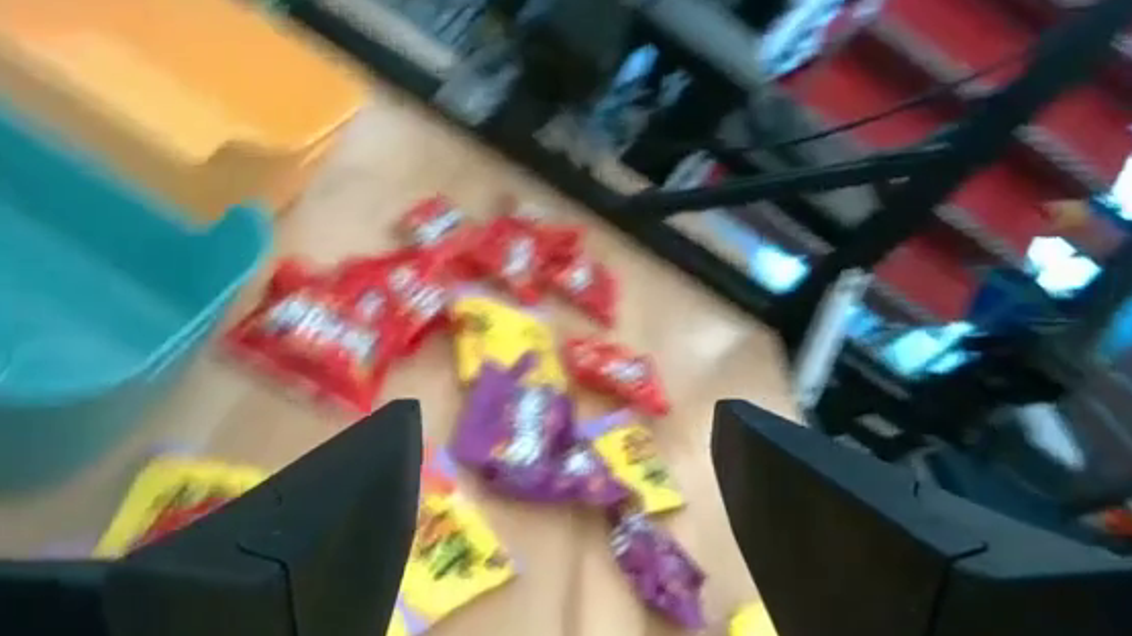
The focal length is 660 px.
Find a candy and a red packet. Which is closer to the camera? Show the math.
Candy: pixel (621, 441), depth ~ 41.6 cm
Red packet: pixel (616, 372), depth ~ 47.5 cm
Compare the depths: 41.6 < 47.5
Closer: candy
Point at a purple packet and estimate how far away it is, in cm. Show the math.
Pixel: (667, 577)
Opposite edges: (612, 524), (703, 614)
Size in pixels = sqrt((703 - 612)**2 + (614 - 524)**2) = 128 px
True size ~ 6.7 cm
Depth = focal length * true size / size in pixels = 660 * 6.7 / 128 = 34.5 cm
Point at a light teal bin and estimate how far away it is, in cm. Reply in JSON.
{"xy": [41, 292], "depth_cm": 28.8}
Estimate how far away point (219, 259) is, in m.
0.295
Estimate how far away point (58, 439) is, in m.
0.207
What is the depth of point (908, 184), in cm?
63.1
